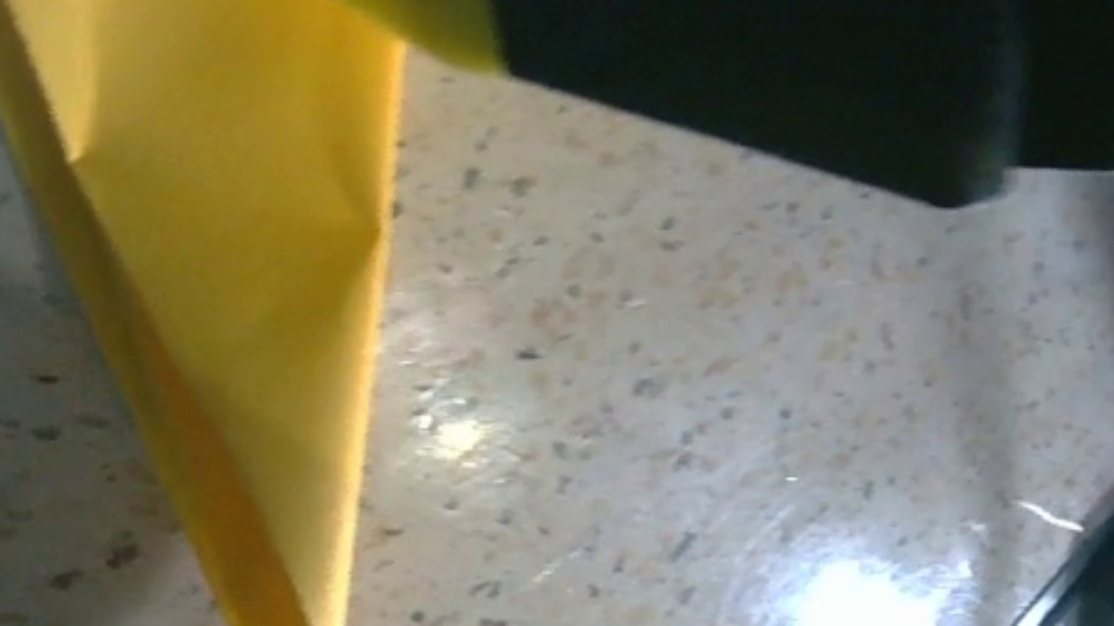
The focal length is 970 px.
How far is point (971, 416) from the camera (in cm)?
20.4
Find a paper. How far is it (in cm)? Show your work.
Location: (233, 258)
Opposite edges: (92, 321), (393, 186)
Size in the image = sqrt((393 - 92)^2 + (321 - 186)^2) = 330 px
Real size ≈ 2.9 cm
Distance = focal length * real size / size in the image = 970 * 2.9 / 330 = 8.5 cm
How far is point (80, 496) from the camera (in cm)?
8.6
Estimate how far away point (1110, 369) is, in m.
0.252
